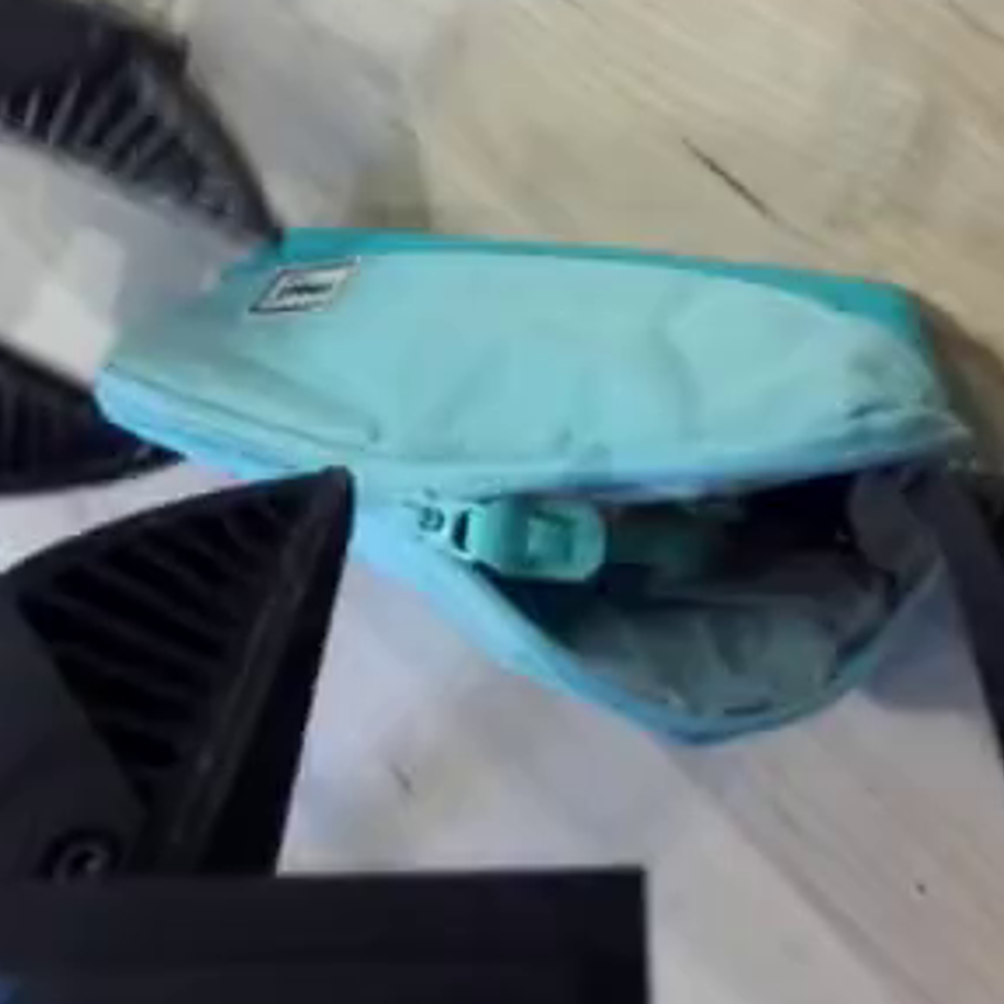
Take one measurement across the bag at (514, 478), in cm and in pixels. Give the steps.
Real size ~ 18.7 cm
Endpoints: (142, 436), (907, 524)
Size in pixels = sqrt((907 - 142)**2 + (524 - 436)**2) = 770 px
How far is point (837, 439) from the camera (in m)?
0.238
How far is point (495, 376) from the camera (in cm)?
28.0
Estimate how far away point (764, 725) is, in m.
0.251
